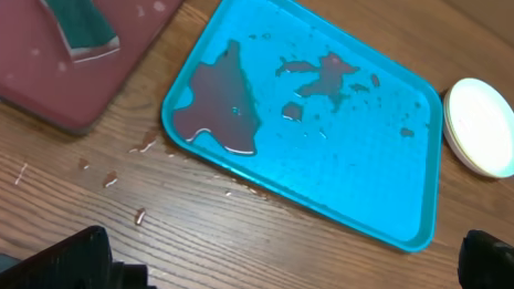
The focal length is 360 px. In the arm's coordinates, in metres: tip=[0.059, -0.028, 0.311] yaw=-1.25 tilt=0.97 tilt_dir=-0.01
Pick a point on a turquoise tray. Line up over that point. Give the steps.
Turquoise tray: pixel (292, 106)
Where the gripper would land: (145, 273)
Error right in the picture ~ 0.161 m
Error up in the picture ~ 0.221 m
Picture right, in the arm's axes = (cos(yaw), sin(yaw)) = (cos(-1.25), sin(-1.25)) = (0.315, -0.949)
Picture up, in the arm's axes = (-sin(yaw), cos(yaw)) = (0.949, 0.315)
Move = error right * picture right + error up * picture up = 0.161 * (0.315, -0.949) + 0.221 * (0.949, 0.315) = (0.260, -0.083) m
Target = tip + move = (0.059, -0.028) + (0.260, -0.083) = (0.319, -0.111) m
Length of the move = sqrt(0.260**2 + (-0.083)**2) = 0.273 m
Lined up already (within 0.02 m)? 0.273 >= 0.02, so no
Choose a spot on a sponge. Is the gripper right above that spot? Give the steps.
Sponge: pixel (88, 34)
Where the gripper would land: (145, 273)
Error right in the picture ~ -0.104 m
Error up in the picture ~ 0.242 m
Picture right, in the arm's axes = (cos(yaw), sin(yaw)) = (cos(-1.25), sin(-1.25)) = (0.315, -0.949)
Picture up, in the arm's axes = (-sin(yaw), cos(yaw)) = (0.949, 0.315)
Move = error right * picture right + error up * picture up = -0.104 * (0.315, -0.949) + 0.242 * (0.949, 0.315) = (0.197, 0.175) m
Target = tip + move = (0.059, -0.028) + (0.197, 0.175) = (0.256, 0.147) m
Length of the move = sqrt(0.197**2 + 0.175**2) = 0.264 m
Lined up (within 0.02 m)? 0.264 >= 0.02, so no
